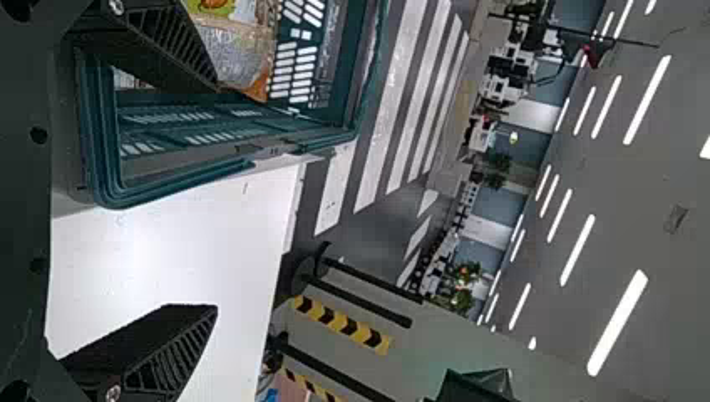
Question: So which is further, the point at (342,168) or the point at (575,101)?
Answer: point at (575,101)

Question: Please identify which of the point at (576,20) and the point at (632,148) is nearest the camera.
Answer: point at (632,148)

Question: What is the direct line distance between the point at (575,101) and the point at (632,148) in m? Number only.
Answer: 7.52

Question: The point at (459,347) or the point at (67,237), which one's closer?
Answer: point at (67,237)

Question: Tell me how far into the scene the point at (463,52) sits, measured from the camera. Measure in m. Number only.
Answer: 5.59

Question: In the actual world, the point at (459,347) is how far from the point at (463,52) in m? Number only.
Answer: 4.53

